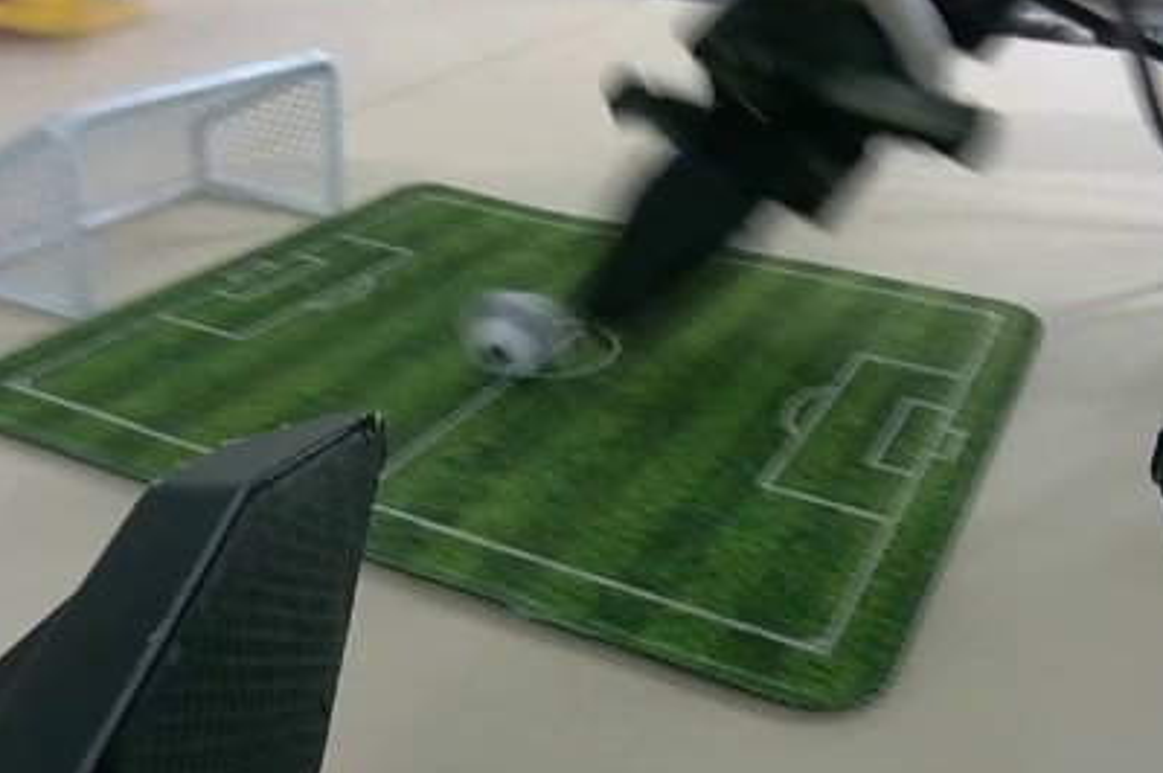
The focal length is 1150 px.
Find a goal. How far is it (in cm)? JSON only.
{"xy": [24, 219], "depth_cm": 32.9}
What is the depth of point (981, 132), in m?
0.290
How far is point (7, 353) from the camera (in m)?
0.303
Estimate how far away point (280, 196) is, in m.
0.408
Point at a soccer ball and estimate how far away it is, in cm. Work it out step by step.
Location: (513, 329)
Endpoints: (472, 311), (555, 353)
Size in the image = sqrt((555 - 472)**2 + (353 - 311)**2) = 93 px
Actual size ~ 2.4 cm
Distance from the camera = focal length * actual size / size in the image = 1150 * 2.4 / 93 = 29.7 cm
